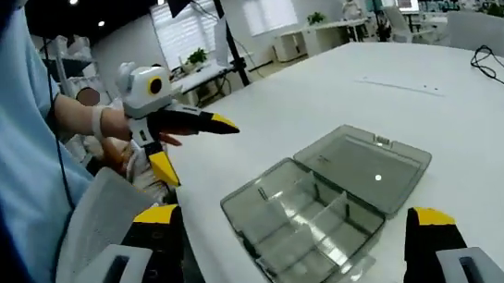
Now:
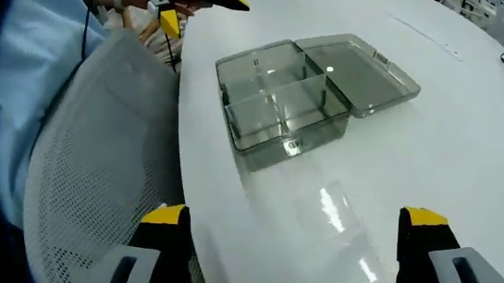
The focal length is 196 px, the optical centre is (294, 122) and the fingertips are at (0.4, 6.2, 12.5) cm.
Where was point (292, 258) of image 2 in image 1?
out of view
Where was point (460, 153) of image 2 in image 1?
[487, 189]
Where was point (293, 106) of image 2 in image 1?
[322, 230]
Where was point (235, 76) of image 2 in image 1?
[246, 213]
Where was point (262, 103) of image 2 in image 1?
[290, 237]
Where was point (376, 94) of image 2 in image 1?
[395, 182]
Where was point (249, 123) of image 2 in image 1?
[280, 260]
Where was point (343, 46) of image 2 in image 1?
[340, 140]
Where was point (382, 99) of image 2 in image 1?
[403, 186]
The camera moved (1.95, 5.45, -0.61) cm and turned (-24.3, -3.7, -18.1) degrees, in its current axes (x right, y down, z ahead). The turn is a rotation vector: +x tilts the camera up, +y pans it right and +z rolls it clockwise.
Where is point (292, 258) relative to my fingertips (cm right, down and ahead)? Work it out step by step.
Same point in image 1: out of view, so can't triangulate
Depth ≈ 13.7 cm
Right of the camera ≈ -0.2 cm
Down from the camera ≈ 11.5 cm
From the fingertips = (right, down, depth) - fingertips = (-0.2, 11.5, 13.7) - (0.4, 6.2, 12.5) = (-0.6, 5.3, 1.2) cm
Would the fingertips close on that exact spot? no
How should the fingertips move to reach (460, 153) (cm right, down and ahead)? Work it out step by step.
Same point in image 1: (487, 189)
Lens distortion: too large to triangulate
Depth ≈ 18.3 cm
Right of the camera ≈ 21.5 cm
Down from the camera ≈ 3.9 cm
From the fingertips = (right, down, depth) - fingertips = (21.5, 3.9, 18.3) - (0.4, 6.2, 12.5) = (21.1, -2.3, 5.8) cm
Would the fingertips close on that exact spot? no
